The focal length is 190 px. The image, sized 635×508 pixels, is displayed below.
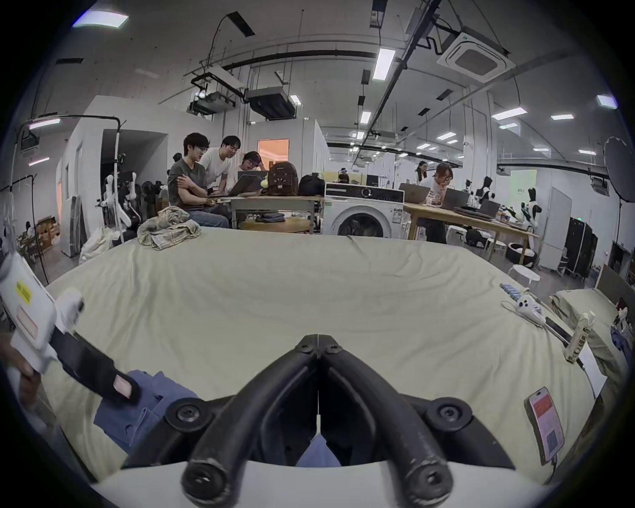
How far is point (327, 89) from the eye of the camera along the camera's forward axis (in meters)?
5.492

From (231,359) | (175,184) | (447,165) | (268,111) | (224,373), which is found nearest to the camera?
(224,373)

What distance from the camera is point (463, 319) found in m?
0.330

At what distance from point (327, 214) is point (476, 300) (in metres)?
1.079

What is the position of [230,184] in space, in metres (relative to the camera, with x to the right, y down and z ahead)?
(-0.987, -0.786, 1.894)

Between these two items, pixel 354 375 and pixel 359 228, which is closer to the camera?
pixel 354 375

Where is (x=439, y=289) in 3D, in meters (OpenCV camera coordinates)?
(0.345, 0.099, 0.457)

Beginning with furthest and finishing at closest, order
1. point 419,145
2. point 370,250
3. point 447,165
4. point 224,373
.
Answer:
point 419,145 > point 447,165 > point 370,250 > point 224,373

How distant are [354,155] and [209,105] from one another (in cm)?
584.4

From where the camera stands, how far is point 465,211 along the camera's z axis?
46.77 inches

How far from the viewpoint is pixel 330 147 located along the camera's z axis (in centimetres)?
715.8

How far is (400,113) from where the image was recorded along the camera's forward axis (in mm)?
6137

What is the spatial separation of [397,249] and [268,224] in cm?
130.7

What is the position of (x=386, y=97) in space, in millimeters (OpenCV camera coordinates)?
(1929, -4395, 3850)

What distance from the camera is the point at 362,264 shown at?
1.977 feet

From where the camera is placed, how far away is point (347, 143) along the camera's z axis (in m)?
7.062

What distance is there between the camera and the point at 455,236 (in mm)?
2332

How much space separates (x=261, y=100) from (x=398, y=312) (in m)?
5.706

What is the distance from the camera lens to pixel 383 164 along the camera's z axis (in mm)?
7026

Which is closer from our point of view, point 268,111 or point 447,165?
point 447,165

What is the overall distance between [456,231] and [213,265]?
2.984m

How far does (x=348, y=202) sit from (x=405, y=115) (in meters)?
8.313

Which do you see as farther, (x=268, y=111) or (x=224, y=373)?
(x=268, y=111)
